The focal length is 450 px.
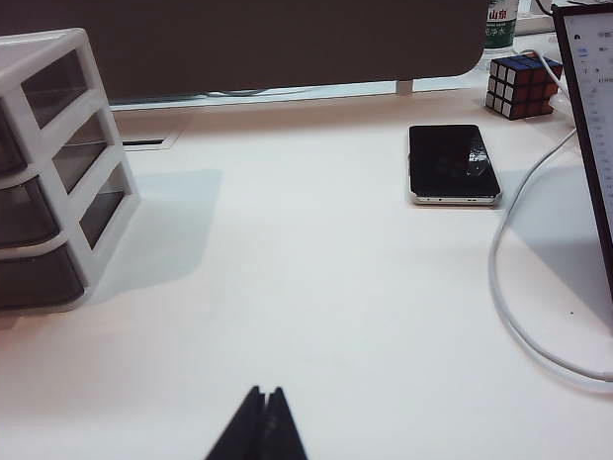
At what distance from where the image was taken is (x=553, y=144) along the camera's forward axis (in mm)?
467

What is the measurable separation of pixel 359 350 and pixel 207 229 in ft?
0.611

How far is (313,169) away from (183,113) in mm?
273

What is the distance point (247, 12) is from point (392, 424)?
526mm

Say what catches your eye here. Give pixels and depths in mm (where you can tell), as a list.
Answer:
- screen (591,124): 278 mm
- puzzle cube (523,84): 508 mm
- phone (451,163): 433 mm
- white cable (506,316)

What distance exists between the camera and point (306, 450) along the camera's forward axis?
0.724ft

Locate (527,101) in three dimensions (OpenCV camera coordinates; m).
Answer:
(0.255, -0.148, 0.519)

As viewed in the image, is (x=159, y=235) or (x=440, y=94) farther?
(x=440, y=94)

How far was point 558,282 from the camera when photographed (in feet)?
0.988

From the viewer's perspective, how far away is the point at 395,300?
301mm

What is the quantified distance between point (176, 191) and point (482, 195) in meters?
0.290

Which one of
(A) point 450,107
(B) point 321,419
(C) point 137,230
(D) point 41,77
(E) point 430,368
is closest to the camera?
(B) point 321,419

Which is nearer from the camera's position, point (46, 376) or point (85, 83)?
point (46, 376)

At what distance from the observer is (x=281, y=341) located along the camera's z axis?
28.0 centimetres

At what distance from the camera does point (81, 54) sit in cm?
34.5

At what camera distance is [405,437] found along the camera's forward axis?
0.222 meters

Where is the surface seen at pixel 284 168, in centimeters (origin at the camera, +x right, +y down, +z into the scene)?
(-2.4, -6.5, 47.7)

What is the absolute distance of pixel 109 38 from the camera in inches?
23.94
